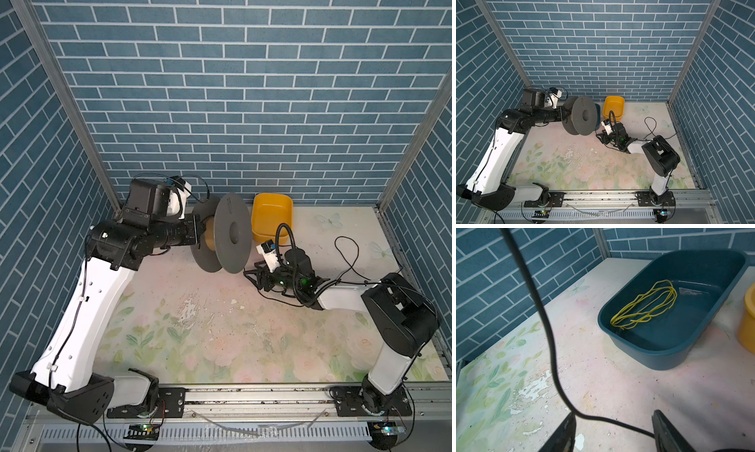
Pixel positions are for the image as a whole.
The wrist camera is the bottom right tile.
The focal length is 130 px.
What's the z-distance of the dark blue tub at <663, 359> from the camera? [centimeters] Along the camera's viewing axis, the dark blue tub at <663, 359> is 15.4 centimeters out.
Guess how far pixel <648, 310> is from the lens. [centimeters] Looking through the camera, pixel <648, 310> is about 28.5 centimeters away.
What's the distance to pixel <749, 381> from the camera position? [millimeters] The camera sees pixel <749, 381> at a depth of 146 millimeters.
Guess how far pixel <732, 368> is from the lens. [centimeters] Seen from the camera, pixel <732, 368> lies at a depth of 16.1 centimeters.
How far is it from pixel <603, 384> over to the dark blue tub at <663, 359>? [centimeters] The dark blue tub at <663, 359> lies at a distance from pixel <603, 384> of about 11.2 centimeters.
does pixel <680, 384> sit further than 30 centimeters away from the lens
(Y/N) N
